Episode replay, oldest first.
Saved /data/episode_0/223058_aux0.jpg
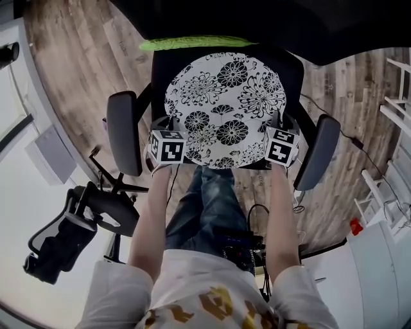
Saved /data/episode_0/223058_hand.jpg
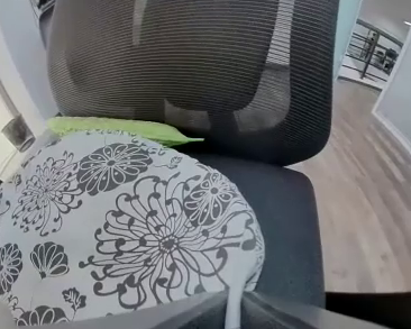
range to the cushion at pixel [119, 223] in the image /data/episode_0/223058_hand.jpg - 152 mm.
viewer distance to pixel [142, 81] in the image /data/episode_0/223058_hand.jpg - 245 mm.
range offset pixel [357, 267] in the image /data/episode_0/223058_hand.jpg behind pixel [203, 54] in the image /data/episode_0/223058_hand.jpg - 205 mm.
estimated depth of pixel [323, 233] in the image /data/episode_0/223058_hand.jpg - 534 mm.
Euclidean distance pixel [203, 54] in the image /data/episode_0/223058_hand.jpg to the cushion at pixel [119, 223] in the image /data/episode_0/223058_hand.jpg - 205 mm.
